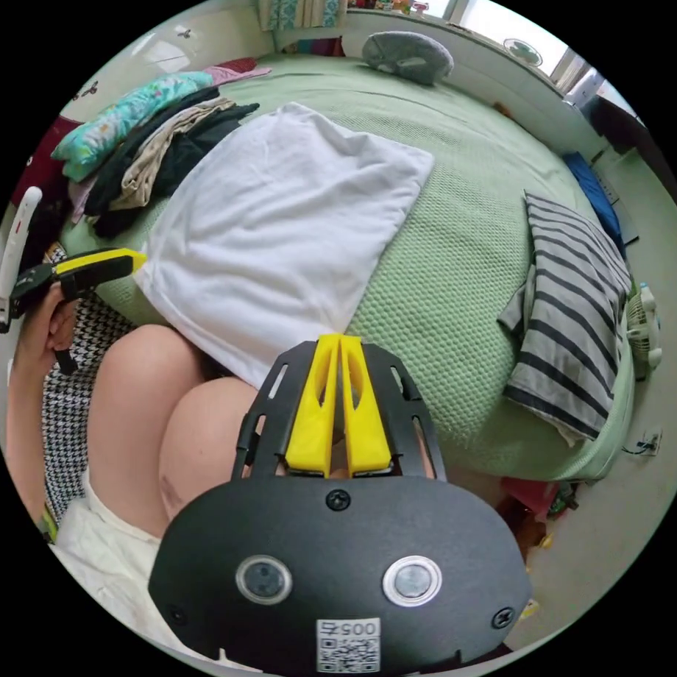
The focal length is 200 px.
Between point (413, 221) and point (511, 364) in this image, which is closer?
point (511, 364)

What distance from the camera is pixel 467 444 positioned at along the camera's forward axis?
190 millimetres

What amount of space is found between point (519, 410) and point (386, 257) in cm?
23.9

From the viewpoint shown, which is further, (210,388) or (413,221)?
(413,221)

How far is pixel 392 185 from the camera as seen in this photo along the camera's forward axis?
0.22 m

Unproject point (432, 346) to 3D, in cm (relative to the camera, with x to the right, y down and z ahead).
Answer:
(9.3, 0.8, 19.0)

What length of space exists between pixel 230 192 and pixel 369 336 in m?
0.25

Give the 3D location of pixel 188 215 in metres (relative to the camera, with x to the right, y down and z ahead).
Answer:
(-0.197, -0.160, 0.199)

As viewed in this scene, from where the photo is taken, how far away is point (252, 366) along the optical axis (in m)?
0.19

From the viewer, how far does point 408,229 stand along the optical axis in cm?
21.3

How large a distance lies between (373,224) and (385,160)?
0.14 metres

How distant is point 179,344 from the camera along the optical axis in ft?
0.60

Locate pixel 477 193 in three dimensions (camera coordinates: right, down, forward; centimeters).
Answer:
(21.5, -22.9, 23.0)

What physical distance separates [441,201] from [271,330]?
0.27m

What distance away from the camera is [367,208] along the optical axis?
8.34 inches

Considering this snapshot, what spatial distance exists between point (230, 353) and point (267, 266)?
0.10m

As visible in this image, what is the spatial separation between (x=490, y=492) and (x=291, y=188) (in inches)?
50.40

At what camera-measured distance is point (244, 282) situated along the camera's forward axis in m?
0.19

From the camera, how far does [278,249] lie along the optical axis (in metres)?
0.19

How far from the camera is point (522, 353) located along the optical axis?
0.506ft
